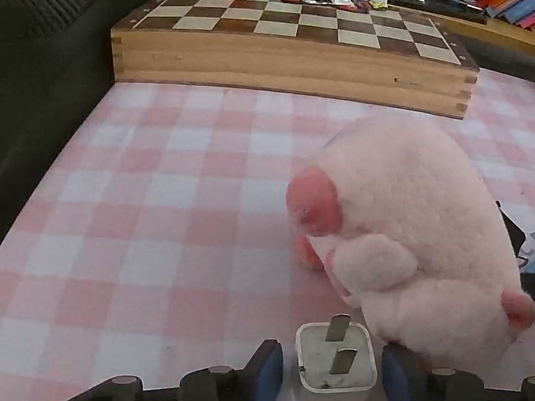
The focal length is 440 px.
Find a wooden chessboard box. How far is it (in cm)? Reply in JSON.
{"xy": [287, 50], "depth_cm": 29.2}
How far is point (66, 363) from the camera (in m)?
0.149
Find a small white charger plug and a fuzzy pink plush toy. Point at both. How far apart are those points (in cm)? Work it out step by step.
Small white charger plug: at (335, 373), depth ~ 13.6 cm
Fuzzy pink plush toy: at (405, 258), depth ~ 13.7 cm
Gap across the image ~ 4.3 cm
Depth gap = 13.7 - 13.6 = 0.1 cm
Distance = sqrt(gap across the image**2 + depth gap**2) = sqrt(4.3**2 + 0.1**2) = 4.3 cm
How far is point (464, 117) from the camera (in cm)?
33.9
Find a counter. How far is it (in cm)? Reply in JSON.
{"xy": [157, 234], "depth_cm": 20.3}
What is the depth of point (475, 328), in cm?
13.8
